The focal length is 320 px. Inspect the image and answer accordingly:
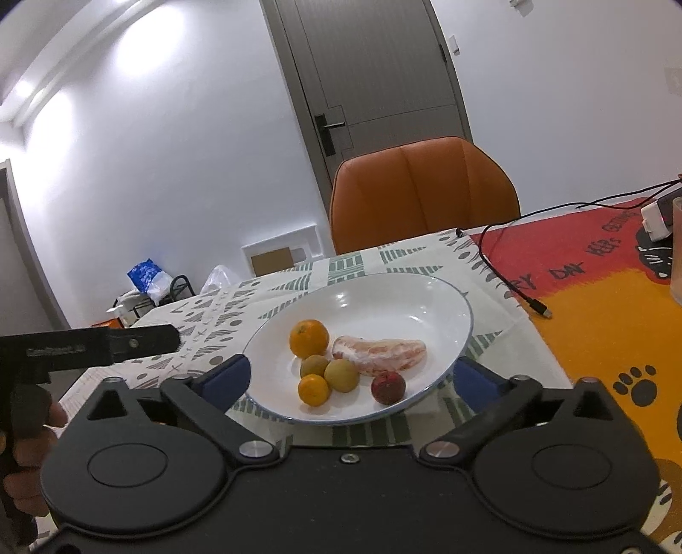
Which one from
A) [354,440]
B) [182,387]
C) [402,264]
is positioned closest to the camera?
[182,387]

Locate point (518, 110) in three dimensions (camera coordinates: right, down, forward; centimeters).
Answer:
(64.1, -65.1, 96.2)

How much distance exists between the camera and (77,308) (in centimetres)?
201.1

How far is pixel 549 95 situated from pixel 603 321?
0.888 meters

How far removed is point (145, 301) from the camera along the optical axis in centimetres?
181.7

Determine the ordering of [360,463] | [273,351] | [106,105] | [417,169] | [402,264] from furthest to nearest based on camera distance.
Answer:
1. [106,105]
2. [417,169]
3. [402,264]
4. [273,351]
5. [360,463]

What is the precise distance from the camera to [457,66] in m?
1.325

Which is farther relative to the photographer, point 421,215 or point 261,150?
point 261,150

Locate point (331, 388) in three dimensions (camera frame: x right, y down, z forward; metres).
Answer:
(-0.015, 0.088, 0.250)

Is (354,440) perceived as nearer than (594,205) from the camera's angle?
Yes

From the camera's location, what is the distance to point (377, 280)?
0.344 meters

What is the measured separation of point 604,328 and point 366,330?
23.8cm

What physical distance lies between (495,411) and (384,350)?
18.7cm

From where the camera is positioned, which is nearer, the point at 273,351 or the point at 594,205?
the point at 273,351

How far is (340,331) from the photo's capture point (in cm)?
32.9

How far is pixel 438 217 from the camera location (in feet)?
2.587

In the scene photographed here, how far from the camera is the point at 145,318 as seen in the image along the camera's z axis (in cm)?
58.7

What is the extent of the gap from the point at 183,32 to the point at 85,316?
235.2 cm

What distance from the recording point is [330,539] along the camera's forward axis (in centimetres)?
3.5

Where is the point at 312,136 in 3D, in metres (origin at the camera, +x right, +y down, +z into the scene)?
(-0.202, -0.771, 1.562)

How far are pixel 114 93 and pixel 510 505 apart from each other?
2.415 meters

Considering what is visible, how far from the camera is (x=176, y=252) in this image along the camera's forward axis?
1.826 meters

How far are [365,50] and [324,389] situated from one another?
172.8 centimetres
